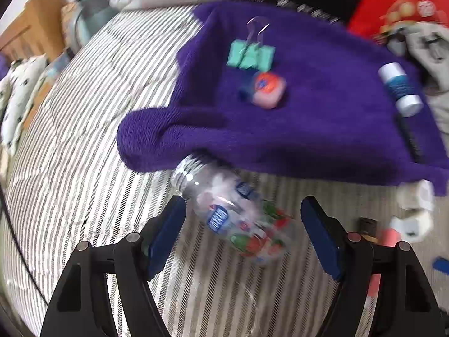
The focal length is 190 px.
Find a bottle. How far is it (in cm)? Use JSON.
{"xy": [233, 212], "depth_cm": 9.9}
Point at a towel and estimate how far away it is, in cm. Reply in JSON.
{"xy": [308, 126], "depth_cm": 16.6}
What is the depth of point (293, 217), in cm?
13.7
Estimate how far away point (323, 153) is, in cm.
12.1
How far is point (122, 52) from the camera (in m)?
0.192
